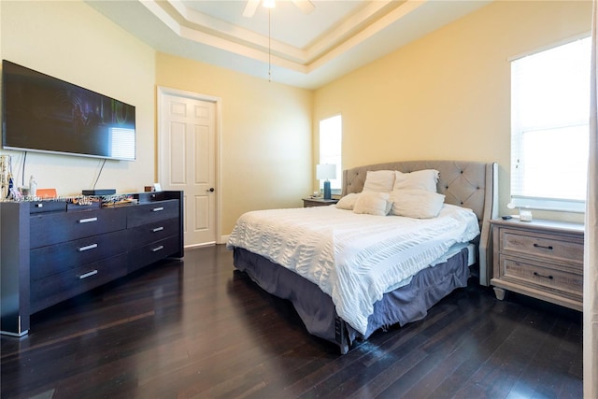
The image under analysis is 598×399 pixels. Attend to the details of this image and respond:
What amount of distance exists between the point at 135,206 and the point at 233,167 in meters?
1.83

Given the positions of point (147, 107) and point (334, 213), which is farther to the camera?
point (147, 107)

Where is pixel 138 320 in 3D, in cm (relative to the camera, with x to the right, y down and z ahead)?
(-119, 90, 188)

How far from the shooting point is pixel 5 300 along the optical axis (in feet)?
5.49

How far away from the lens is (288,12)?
3139mm

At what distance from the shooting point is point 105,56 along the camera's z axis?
2895 millimetres

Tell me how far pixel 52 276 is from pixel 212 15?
3.31m

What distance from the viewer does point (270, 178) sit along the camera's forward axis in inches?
184

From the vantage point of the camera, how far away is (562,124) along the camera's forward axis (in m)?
2.16

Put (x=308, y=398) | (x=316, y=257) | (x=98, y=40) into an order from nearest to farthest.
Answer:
(x=308, y=398) → (x=316, y=257) → (x=98, y=40)

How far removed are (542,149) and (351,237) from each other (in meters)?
2.07

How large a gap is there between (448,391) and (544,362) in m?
0.70

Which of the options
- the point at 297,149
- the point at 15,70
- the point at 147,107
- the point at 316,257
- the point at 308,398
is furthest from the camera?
the point at 297,149

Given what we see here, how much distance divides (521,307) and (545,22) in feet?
8.11

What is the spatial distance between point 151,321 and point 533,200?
3.42 m

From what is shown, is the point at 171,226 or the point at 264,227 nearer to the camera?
the point at 264,227

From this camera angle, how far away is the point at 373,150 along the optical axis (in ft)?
12.7

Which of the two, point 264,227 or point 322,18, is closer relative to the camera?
point 264,227

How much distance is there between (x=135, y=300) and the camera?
86.9 inches

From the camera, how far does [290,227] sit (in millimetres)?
2061

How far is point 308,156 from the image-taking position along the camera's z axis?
5.11 m

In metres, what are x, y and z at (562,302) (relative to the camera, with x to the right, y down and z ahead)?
(1.92, 0.75, 1.85)

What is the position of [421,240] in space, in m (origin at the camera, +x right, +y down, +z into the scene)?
(0.94, 0.31, 1.93)
